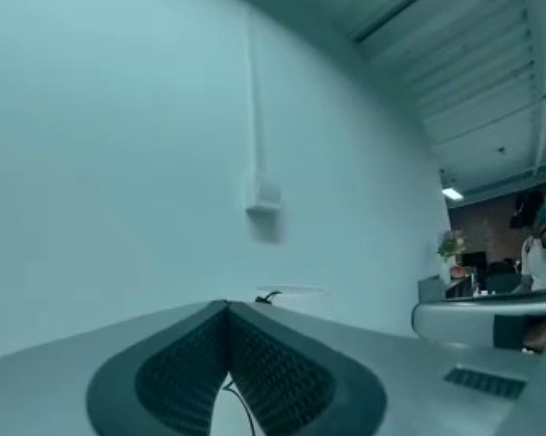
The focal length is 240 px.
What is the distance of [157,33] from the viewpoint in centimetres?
50.2

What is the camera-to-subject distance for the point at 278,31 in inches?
33.92

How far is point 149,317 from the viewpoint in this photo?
1.351ft

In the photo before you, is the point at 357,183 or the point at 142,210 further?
the point at 357,183

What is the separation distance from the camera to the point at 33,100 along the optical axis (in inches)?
11.89

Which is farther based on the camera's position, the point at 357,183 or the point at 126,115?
the point at 357,183

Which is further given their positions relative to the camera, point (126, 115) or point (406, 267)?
point (406, 267)

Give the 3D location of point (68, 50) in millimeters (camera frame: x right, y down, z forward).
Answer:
(-444, -368, 348)

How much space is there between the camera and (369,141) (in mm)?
1131

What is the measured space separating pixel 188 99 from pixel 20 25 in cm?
46.5

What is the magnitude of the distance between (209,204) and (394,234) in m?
0.921

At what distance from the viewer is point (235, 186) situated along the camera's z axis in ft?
1.930

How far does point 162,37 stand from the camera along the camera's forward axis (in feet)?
1.672

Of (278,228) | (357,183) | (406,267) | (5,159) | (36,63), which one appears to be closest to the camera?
(5,159)

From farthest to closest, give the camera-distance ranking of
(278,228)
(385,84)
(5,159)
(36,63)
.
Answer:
(385,84), (278,228), (36,63), (5,159)

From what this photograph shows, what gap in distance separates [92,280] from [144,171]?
234 millimetres

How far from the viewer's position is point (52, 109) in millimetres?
329

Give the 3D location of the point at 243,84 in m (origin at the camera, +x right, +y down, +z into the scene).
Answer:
(-0.080, -0.401, 0.667)

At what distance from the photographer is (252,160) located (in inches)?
25.11

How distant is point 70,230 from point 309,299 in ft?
1.412

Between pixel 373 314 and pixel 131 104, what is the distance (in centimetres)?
103.0

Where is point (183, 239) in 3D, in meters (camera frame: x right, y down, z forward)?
(-0.183, 0.048, 0.483)

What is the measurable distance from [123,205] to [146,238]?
0.253 feet
